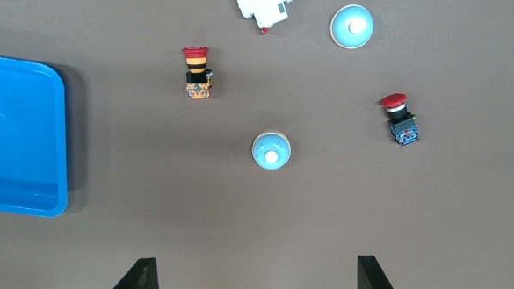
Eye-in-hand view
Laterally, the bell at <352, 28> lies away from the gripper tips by 12cm right.
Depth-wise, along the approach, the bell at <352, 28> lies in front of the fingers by 34cm.
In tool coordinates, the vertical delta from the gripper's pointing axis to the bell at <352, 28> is 18cm up.
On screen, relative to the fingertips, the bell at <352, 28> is higher.
